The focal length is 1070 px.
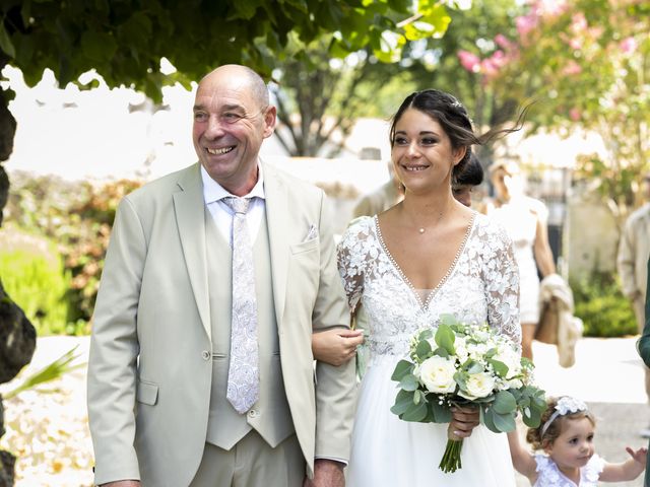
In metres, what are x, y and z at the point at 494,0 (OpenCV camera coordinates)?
(3.89, -5.60, 24.66)

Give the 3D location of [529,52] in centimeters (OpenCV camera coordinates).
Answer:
(366, -342, 1914)

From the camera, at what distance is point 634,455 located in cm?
473

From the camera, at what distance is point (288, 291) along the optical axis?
12.0 ft

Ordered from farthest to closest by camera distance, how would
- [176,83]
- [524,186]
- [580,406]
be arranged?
[524,186] > [176,83] > [580,406]

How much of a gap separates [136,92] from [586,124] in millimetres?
13178

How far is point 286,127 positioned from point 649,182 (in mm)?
18862

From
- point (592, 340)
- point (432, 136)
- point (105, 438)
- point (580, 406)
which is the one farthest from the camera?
point (592, 340)

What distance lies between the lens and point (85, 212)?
1413cm

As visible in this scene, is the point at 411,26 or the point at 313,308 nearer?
the point at 313,308

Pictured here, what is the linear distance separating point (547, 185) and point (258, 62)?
18.6 meters

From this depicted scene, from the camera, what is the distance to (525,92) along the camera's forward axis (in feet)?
69.5

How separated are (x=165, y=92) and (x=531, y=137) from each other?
2027cm

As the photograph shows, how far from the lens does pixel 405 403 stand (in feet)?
12.3

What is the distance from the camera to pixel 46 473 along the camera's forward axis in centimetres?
680

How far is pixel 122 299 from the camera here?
3521 mm

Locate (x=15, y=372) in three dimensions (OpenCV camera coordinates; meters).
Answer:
(-1.56, 0.65, 5.40)

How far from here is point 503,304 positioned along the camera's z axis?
411 cm

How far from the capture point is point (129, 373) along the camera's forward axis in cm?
355

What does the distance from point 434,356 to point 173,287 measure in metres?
0.93

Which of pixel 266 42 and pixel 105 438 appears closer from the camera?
pixel 105 438

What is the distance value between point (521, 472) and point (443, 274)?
1.49 m

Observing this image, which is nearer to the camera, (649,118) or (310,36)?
(310,36)
